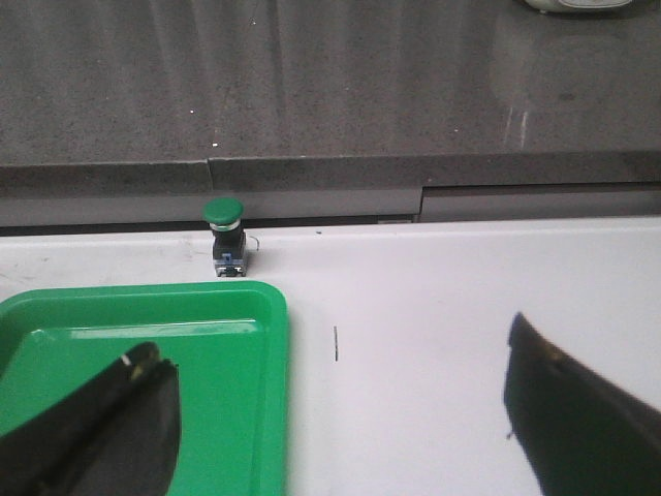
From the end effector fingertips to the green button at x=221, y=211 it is 382 mm.
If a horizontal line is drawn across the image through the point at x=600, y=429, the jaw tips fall above it.
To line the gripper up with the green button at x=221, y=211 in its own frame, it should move 106 mm to the left and 76 mm down.
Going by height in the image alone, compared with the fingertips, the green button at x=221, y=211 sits higher.
